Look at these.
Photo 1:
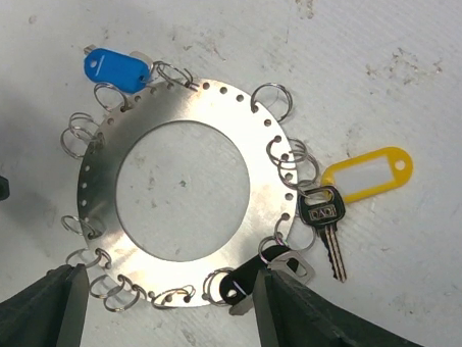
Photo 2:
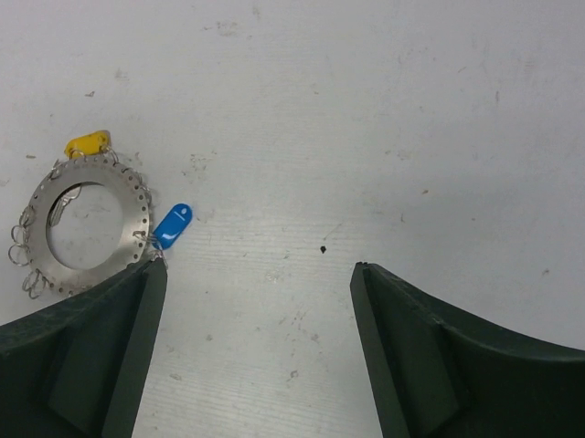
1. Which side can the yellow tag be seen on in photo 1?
right
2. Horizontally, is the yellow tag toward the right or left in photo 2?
left
